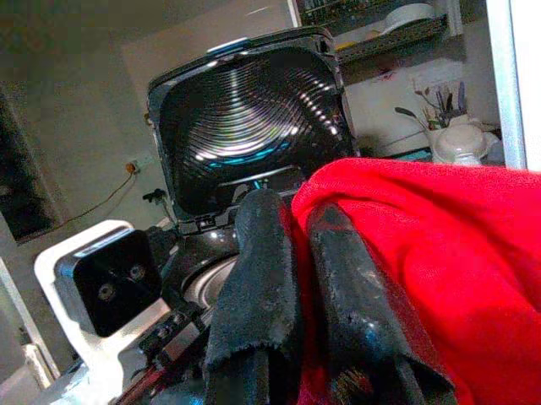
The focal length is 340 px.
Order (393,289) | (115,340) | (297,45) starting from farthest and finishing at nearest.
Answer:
(297,45), (115,340), (393,289)

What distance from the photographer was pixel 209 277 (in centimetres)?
67.6

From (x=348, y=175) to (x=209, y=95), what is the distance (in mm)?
735

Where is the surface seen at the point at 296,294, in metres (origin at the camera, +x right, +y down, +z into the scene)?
(0.005, 0.017, 0.061)

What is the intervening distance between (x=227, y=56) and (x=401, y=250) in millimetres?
754

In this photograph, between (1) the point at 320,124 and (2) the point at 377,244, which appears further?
(1) the point at 320,124

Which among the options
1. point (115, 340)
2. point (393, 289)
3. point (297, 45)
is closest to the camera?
point (393, 289)

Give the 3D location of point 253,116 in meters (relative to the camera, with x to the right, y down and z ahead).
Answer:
(-0.039, -0.182, 0.765)

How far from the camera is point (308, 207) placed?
0.091 metres

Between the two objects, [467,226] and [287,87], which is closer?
[467,226]

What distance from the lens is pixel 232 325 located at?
5.8cm

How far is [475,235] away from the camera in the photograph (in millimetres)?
83

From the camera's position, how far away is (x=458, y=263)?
82 mm

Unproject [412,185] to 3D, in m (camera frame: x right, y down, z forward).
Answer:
(0.036, -0.003, 0.088)

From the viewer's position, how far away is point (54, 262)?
15.6 centimetres

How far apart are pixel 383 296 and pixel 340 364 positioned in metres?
0.014

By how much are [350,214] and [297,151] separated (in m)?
0.685

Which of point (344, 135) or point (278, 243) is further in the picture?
point (344, 135)

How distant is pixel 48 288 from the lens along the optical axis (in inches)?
6.10

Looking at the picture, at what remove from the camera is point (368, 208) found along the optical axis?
0.288 ft

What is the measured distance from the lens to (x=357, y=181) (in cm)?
9.1

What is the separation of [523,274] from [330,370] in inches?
2.15

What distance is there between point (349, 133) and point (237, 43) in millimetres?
315
